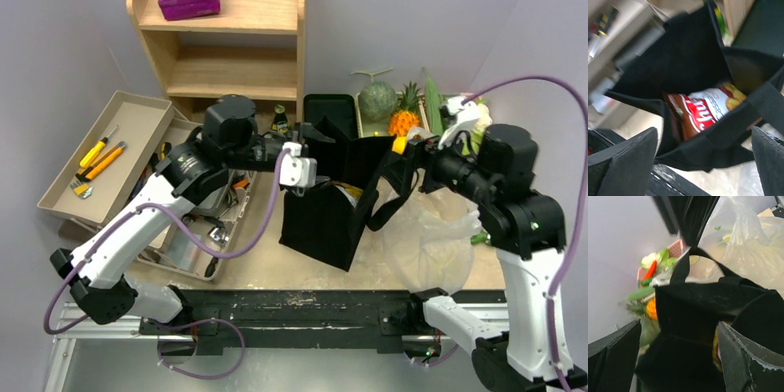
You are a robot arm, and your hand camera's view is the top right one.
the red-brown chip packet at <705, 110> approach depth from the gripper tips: 16.4 centimetres.
